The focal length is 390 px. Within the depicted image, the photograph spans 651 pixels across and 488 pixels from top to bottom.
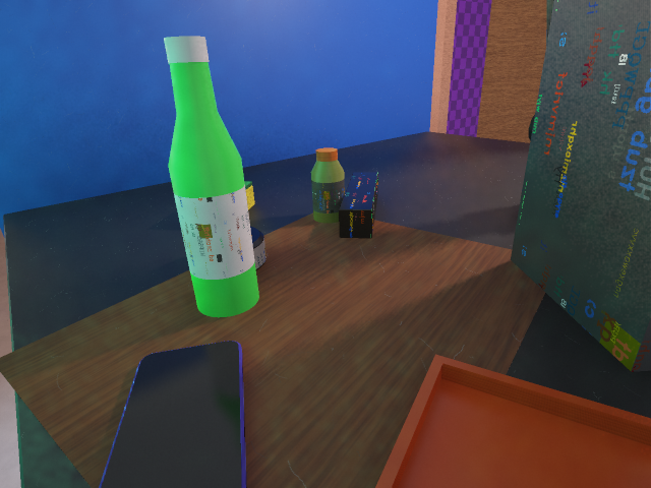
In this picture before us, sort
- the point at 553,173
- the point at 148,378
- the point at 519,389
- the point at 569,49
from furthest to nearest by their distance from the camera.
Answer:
the point at 553,173
the point at 569,49
the point at 148,378
the point at 519,389

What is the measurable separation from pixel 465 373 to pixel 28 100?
2.528 feet

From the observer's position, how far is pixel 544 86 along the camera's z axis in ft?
1.18

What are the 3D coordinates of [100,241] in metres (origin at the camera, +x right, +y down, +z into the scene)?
(-0.312, -0.004, 0.544)

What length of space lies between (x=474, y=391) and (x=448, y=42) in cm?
147.3

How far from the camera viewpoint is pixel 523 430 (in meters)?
0.24

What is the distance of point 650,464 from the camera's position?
21.3 centimetres

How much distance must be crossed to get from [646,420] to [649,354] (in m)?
0.07

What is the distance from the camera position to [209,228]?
1.070ft

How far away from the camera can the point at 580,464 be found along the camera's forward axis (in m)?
0.21

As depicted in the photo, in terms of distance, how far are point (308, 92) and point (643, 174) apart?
2.700 feet

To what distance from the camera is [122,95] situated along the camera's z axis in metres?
0.73

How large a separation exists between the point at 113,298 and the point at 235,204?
7.17 inches

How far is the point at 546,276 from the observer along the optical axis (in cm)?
37.3

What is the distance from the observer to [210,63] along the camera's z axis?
0.81m

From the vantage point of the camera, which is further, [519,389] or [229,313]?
[229,313]

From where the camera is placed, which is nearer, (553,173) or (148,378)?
(148,378)

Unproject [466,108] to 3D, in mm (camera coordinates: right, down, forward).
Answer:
(857, -826, 2391)

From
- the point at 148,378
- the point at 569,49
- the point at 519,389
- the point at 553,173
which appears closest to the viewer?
the point at 519,389

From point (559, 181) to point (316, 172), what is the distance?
11.82 inches

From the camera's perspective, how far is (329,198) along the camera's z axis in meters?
0.55

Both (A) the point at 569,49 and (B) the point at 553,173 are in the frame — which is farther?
(B) the point at 553,173

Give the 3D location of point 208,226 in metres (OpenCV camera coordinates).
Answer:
(-0.097, -0.015, 0.325)
